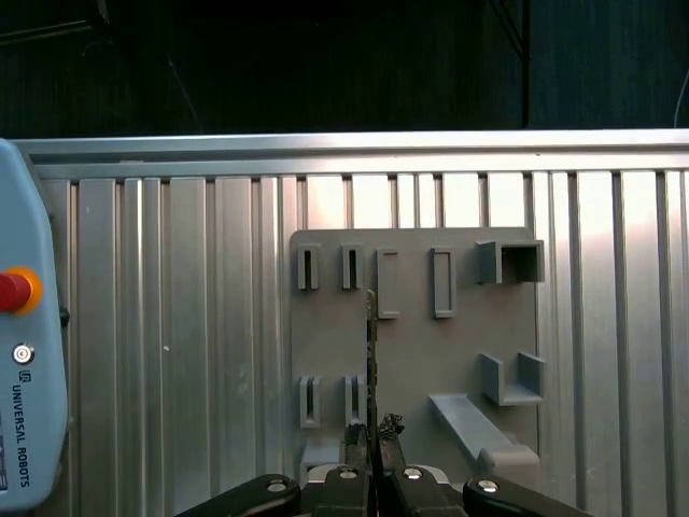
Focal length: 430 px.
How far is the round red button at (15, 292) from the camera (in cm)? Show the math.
True size ≈ 2.8 cm
Endpoints: (15, 274), (15, 310)
Apparent size = 310 − 274 = 36 px
Depth = focal length × true size ÷ apparent size = 430 × 2.8 ÷ 36 = 33.4 cm
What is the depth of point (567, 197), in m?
0.372
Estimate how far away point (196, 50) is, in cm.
117.1
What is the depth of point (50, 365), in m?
0.329
